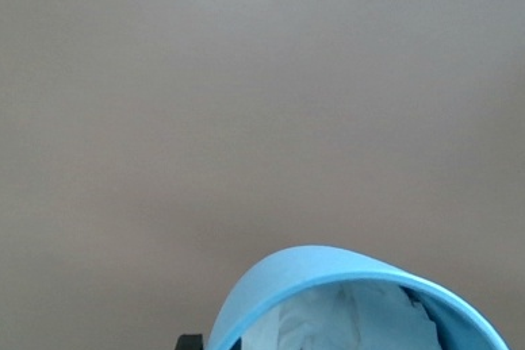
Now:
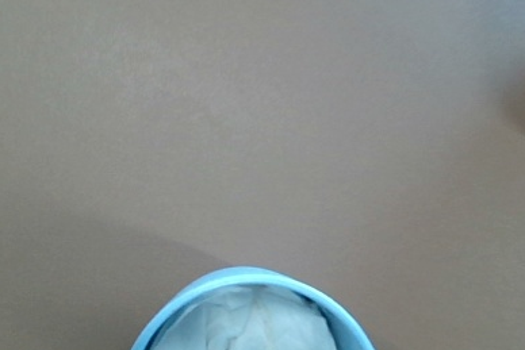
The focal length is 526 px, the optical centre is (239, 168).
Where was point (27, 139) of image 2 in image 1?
[310, 49]
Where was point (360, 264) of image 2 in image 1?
[497, 106]
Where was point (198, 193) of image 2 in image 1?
[405, 73]
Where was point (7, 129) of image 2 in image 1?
[299, 44]
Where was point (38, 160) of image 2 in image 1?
[317, 60]
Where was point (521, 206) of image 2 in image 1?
out of view
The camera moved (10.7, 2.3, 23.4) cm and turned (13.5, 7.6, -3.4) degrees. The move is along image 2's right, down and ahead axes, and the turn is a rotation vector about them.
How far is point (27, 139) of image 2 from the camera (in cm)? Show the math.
Match in image 1: (310, 49)
Lens distortion: small
Without the rotation = (310, 49) rotated by (-13.5, -7.6, 3.4) degrees = (242, 178)
Disparity in x = 242 − 27 = 215 px
Pixels from centre = 242 − 239 = 3 px
Depth = (focal length × move right − pixels from centre × move ahead) ÷ disparity = (526 × 10.7 − 3 × 23.4) ÷ 215 = (5628.2 − 70.2) ÷ 215 = 5558 ÷ 215 = 25.9 cm
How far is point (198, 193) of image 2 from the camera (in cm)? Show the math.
Match in image 1: (405, 73)
Lens distortion: small
Without the rotation = (405, 73) rotated by (-13.5, -7.6, 3.4) degrees = (331, 207)
Disparity in x = 331 − 198 = 133 px
Pixels from centre = 331 − 239 = 92 px
Depth = (focal length × move right − pixels from centre × move ahead) ÷ disparity = (526 × 10.7 − 92 × 23.4) ÷ 133 = (5628.2 − 2152.8) ÷ 133 = 3475.4 ÷ 133 = 26.1 cm
